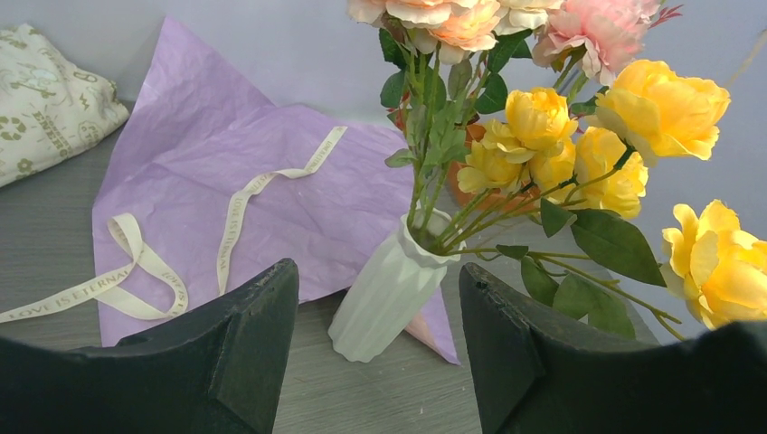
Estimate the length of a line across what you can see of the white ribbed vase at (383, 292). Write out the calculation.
Physical size ≈ 7.5 cm
Edge pixels: (359, 274), (413, 315)
Size in pixels = √((413 - 359)² + (315 - 274)²) = 68 px
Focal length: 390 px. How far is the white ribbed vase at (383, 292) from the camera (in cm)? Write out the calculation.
Distance from the camera = focal length × physical size / size in pixels = 390 × 7.5 / 68 = 43.0 cm
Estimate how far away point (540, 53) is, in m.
0.296
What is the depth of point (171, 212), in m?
0.535
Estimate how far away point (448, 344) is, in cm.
59.0
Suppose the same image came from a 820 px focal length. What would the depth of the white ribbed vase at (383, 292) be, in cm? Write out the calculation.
Distance from the camera = focal length × physical size / size in pixels = 820 × 7.5 / 68 = 90.4 cm
